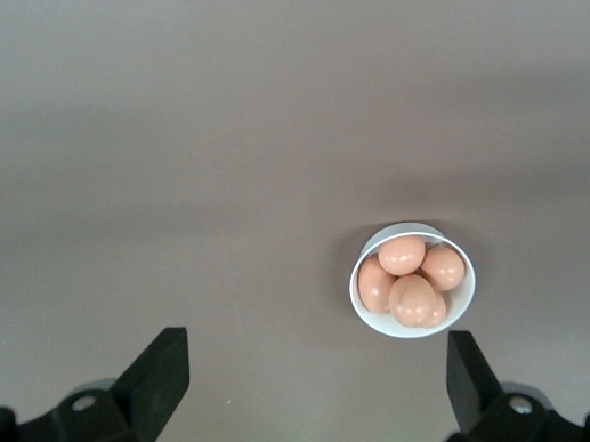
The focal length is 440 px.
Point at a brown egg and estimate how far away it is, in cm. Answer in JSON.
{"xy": [374, 280], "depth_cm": 41.5}
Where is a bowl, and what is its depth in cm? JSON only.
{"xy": [458, 297], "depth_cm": 42.2}
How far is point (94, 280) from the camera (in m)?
0.46
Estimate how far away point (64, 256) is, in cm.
44.6
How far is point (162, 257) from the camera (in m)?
0.45
